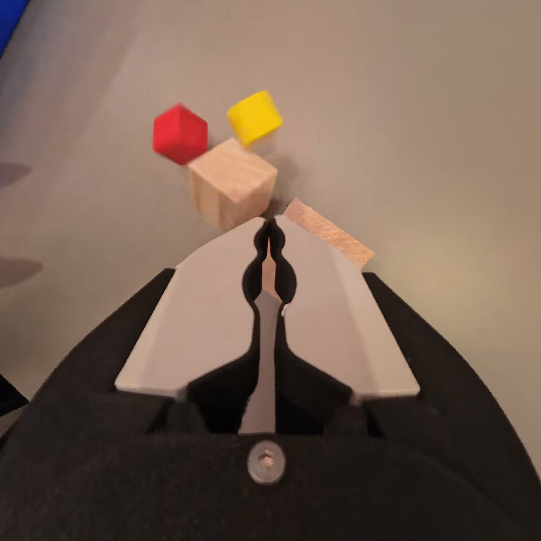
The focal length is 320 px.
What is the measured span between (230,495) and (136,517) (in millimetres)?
13

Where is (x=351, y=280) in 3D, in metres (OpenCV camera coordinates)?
(0.024, 0.003, 0.093)

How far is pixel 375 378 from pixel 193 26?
0.277 metres

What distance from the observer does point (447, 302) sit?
0.200m

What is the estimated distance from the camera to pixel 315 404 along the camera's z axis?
0.238 ft

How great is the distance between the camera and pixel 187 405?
62 mm

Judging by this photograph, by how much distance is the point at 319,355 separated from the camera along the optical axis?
0.073m

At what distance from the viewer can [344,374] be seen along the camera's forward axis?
0.069m

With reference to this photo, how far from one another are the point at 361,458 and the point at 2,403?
57.3 centimetres

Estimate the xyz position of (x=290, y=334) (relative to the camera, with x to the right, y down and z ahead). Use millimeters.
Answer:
(5, 15, 77)

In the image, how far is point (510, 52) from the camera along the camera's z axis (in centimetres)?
18.3

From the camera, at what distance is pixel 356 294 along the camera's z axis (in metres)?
0.088

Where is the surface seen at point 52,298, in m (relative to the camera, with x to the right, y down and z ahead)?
(-0.183, 0.023, 0.268)

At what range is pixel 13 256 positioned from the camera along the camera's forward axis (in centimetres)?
27.6

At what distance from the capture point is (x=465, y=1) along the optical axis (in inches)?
7.35
